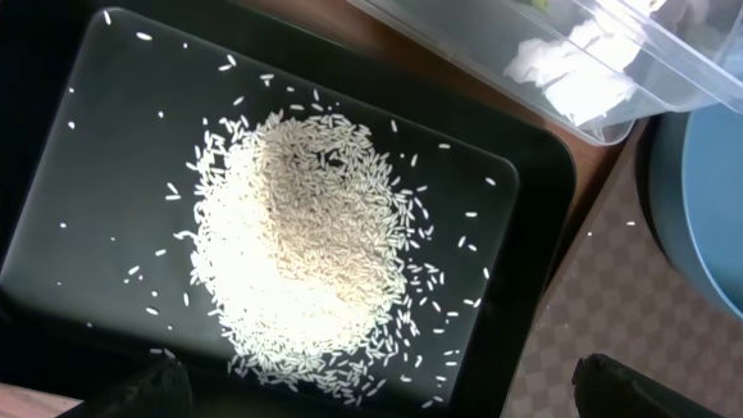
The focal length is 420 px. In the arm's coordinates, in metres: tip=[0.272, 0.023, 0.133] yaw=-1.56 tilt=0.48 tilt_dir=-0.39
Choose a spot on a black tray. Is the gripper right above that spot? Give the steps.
Black tray: pixel (45, 354)
Where the gripper would land: (327, 287)
Gap right in the image ≈ -0.136 m
Gap up in the image ≈ -0.030 m
Image right, in the arm's axes = (cos(yaw), sin(yaw)) = (cos(-1.56), sin(-1.56)) = (0.011, -1.000)
Image up, in the arm's axes = (-sin(yaw), cos(yaw)) = (1.000, 0.011)
Move = gap right × image right + gap up × image up = -0.136 × (0.011, -1.000) + (-0.030) × (1.000, 0.011) = (-0.031, 0.136) m
Target = tip + move = (0.272, 0.023) + (-0.031, 0.136) = (0.241, 0.159) m
Length of the move = √((-0.031)² + 0.136²) = 0.139 m
Lined up (within 0.02 m)? 0.139 ≥ 0.02, so no
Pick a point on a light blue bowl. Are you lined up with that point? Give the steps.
Light blue bowl: pixel (716, 181)
Where the gripper would land: (327, 287)
Gap right in the image ≈ 0.258 m
Gap up in the image ≈ 0.068 m
Image right, in the arm's axes = (cos(yaw), sin(yaw)) = (cos(-1.56), sin(-1.56)) = (0.011, -1.000)
Image up, in the arm's axes = (-sin(yaw), cos(yaw)) = (1.000, 0.011)
Move = gap right × image right + gap up × image up = 0.258 × (0.011, -1.000) + 0.068 × (1.000, 0.011) = (0.071, -0.257) m
Target = tip + move = (0.272, 0.023) + (0.071, -0.257) = (0.343, -0.234) m
Length of the move = √(0.071² + (-0.257)²) = 0.267 m
Lined up (within 0.02 m)? 0.267 ≥ 0.02, so no
